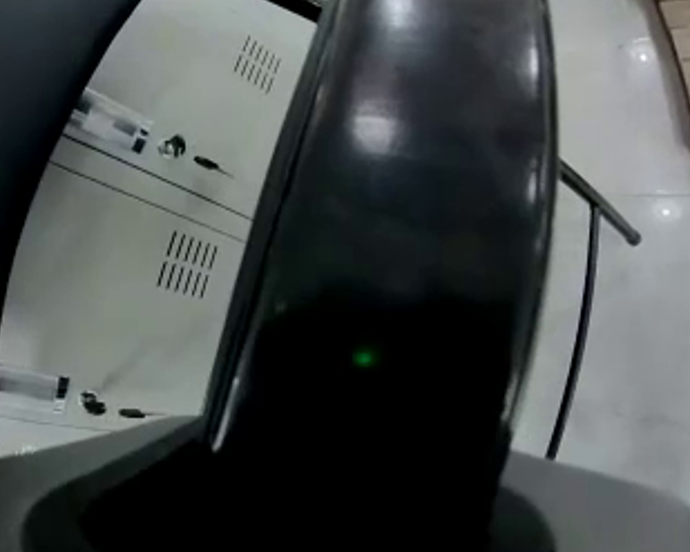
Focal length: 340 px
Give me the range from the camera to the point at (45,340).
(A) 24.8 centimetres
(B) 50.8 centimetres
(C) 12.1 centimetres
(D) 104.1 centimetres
A
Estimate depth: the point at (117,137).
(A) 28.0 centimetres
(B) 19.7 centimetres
A
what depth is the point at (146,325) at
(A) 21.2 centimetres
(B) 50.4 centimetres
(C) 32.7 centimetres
C
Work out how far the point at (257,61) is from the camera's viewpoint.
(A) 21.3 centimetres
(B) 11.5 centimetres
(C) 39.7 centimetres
C
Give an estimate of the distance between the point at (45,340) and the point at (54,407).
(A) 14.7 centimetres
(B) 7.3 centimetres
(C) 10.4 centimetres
B
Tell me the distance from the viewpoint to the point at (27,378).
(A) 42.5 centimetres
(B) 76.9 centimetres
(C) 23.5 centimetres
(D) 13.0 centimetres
C
